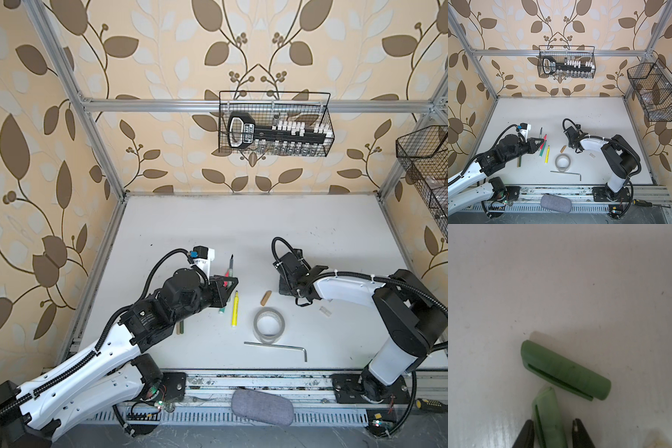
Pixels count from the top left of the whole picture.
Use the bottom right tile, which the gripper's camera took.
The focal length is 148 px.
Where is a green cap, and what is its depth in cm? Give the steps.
Location: (551, 439)
Edges: (537, 438), (564, 432)
Apparent size = sqrt((564 - 537)^2 + (438 - 432)^2) = 28 px
Real size: about 1.8 cm
Depth = focal length * real size / apparent size = 148 * 1.8 / 28 = 9.5 cm
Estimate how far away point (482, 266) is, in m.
0.100
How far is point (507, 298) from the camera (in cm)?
9.9
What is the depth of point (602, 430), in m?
0.097
